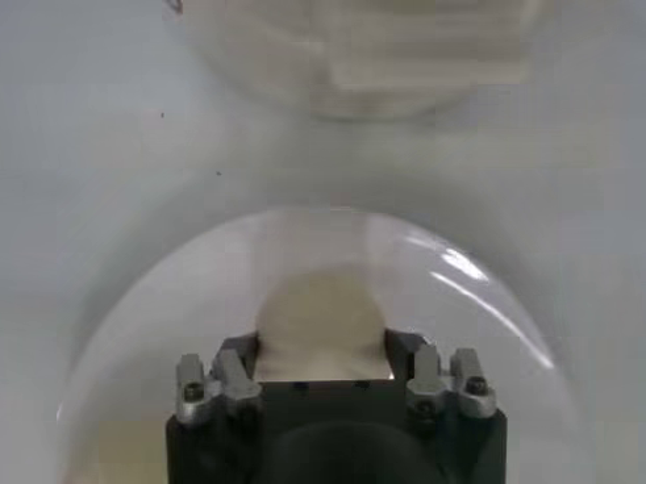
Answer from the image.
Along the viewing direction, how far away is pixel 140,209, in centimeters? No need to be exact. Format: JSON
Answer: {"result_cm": 29}
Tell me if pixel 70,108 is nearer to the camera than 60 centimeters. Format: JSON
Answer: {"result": true}
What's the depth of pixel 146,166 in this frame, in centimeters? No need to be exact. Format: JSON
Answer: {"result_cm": 30}
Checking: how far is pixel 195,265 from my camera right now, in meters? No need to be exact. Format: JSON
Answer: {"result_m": 0.27}
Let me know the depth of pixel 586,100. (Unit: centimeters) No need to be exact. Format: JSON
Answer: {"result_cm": 33}
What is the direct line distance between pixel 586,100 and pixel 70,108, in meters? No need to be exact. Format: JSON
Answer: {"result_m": 0.38}
